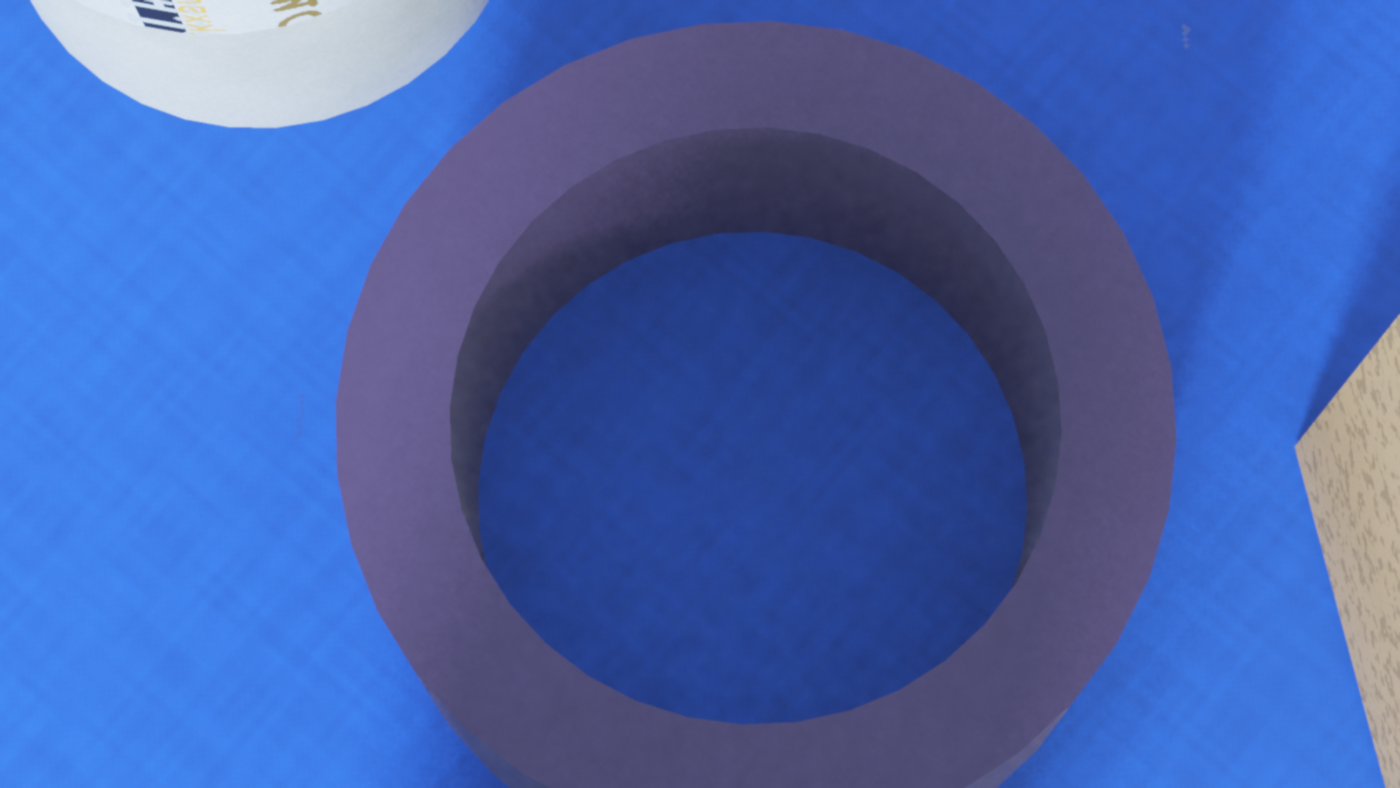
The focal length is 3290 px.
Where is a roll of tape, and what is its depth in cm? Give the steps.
Pixel: (785, 168)
Edge pixels: (336, 404), (1173, 404)
Size in pixels = 1173 − 336 = 837 px
True size ≈ 10.4 cm
Distance from the camera = focal length × true size / size in pixels = 3290 × 10.4 / 837 = 40.9 cm
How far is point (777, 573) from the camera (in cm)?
45.3
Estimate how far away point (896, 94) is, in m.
0.418
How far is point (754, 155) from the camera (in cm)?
42.9
